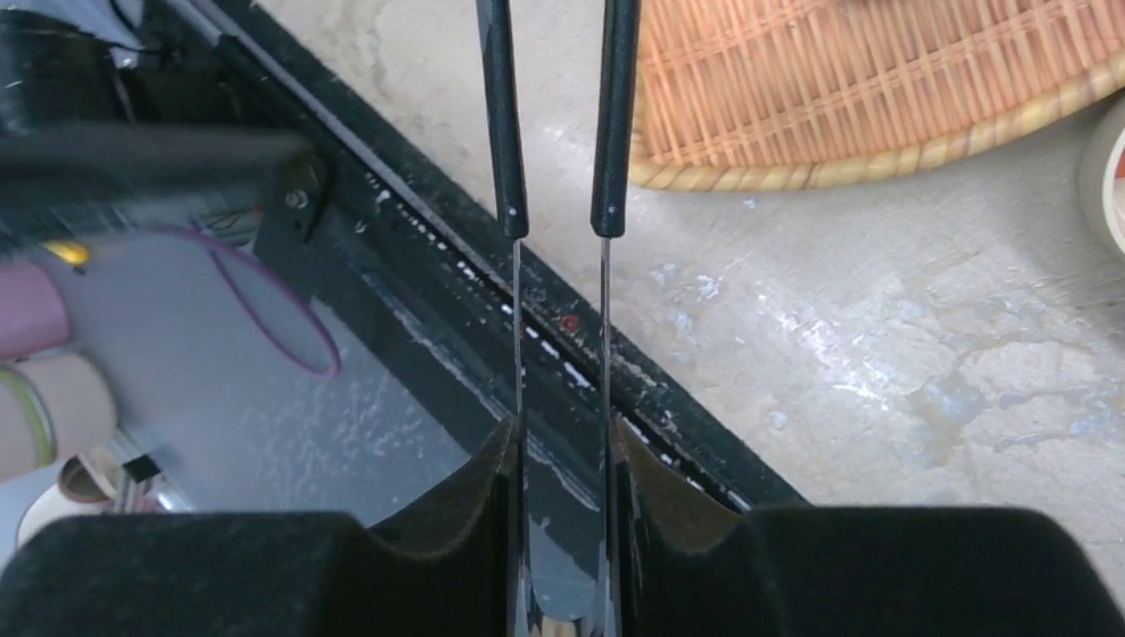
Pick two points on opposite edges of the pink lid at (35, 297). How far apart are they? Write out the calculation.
True size ~ 9.5 cm
Endpoints: (35, 264), (35, 352)
Size in the image = 352 - 264 = 88 px
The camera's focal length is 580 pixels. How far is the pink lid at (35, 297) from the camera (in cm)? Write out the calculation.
Depth = focal length * true size / size in the image = 580 * 9.5 / 88 = 62.6 cm
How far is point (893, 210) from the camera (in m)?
0.235
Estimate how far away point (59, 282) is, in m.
0.605
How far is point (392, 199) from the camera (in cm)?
35.9
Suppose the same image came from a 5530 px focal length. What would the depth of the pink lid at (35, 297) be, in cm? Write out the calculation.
Depth = focal length * true size / size in the image = 5530 * 9.5 / 88 = 597.0 cm
